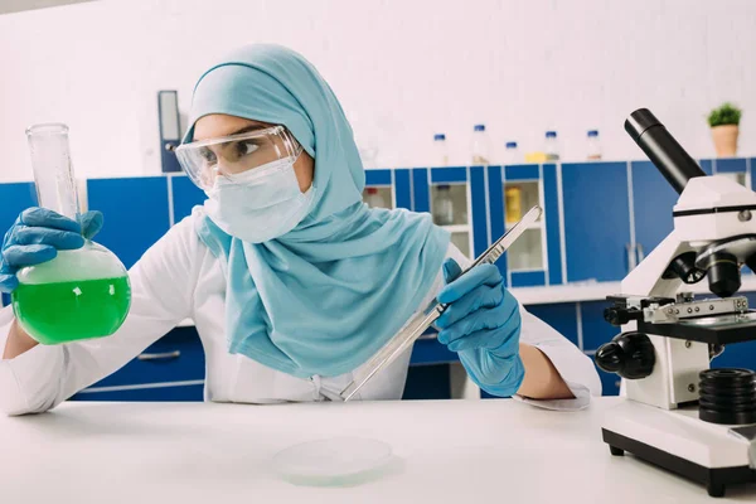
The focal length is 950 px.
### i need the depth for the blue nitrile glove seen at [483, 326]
Somewhere near 91.6 cm.

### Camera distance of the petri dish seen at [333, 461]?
Around 84.4 cm.

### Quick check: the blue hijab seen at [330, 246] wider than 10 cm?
Yes

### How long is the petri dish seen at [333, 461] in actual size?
I'd say 10.6 cm.

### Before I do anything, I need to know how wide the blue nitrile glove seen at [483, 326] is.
Maybe 8.3 cm.

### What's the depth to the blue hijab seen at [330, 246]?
The depth is 119.8 cm.

